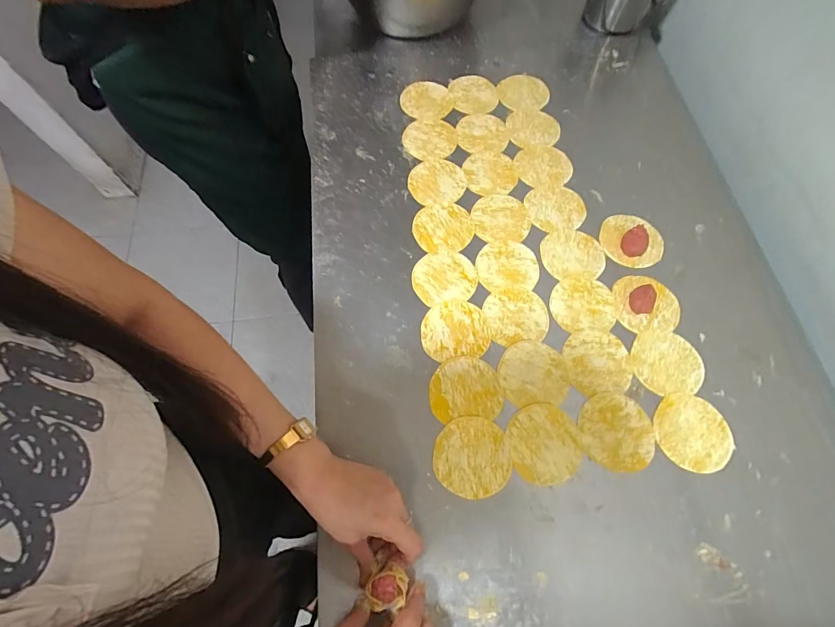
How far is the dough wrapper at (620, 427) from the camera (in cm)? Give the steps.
Endpoints: (615, 393), (616, 472)
Physical size ≈ 8.8 cm
Apparent size = √((616 − 615)² + (472 − 393)²) = 79 px
Focal length ≈ 400 px
Depth = focal length × physical size / apparent size = 400 × 8.8 / 79 = 44.6 cm
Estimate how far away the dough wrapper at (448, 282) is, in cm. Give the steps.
Endpoints: (411, 279), (477, 279)
Physical size ≈ 8.8 cm
Apparent size = 477 − 411 = 66 px
Depth = focal length × physical size / apparent size = 400 × 8.8 / 66 = 53.3 cm
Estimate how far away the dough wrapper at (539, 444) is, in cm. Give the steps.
Endpoints: (544, 403), (544, 486)
Physical size ≈ 9.1 cm
Apparent size = 486 − 403 = 83 px
Depth = focal length × physical size / apparent size = 400 × 9.1 / 83 = 43.9 cm
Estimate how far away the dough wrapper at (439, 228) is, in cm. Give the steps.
Endpoints: (411, 228), (473, 228)
Physical size ≈ 8.6 cm
Apparent size = 473 − 411 = 62 px
Depth = focal length × physical size / apparent size = 400 × 8.6 / 62 = 55.5 cm
